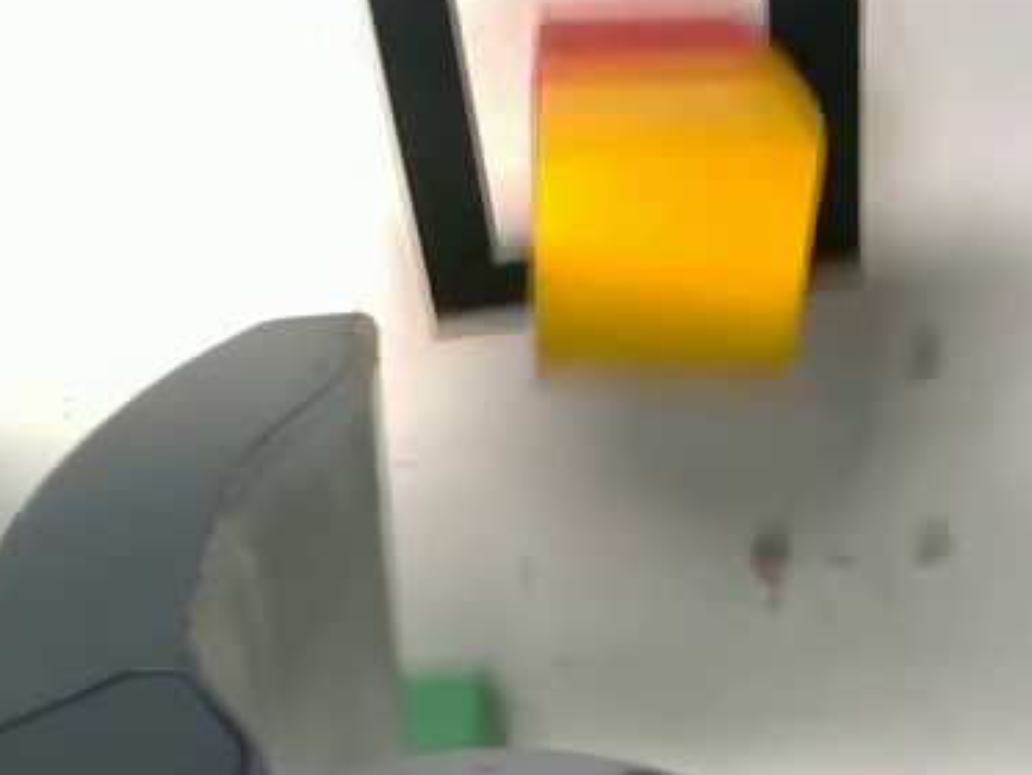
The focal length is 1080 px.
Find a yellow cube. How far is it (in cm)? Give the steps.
Position in the image: (673, 206)
Edge pixels: (532, 191), (820, 197)
Size in the image = √((820 − 532)² + (197 − 191)²) = 288 px
Actual size ≈ 4.3 cm
Depth = focal length × actual size / size in the image = 1080 × 4.3 / 288 = 16.1 cm
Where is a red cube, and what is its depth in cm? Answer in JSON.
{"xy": [646, 34], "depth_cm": 21.4}
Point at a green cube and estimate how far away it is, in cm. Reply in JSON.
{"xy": [446, 709], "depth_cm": 31.8}
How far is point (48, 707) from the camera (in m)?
0.074
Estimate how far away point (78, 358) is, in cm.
28.7
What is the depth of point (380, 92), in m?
0.237
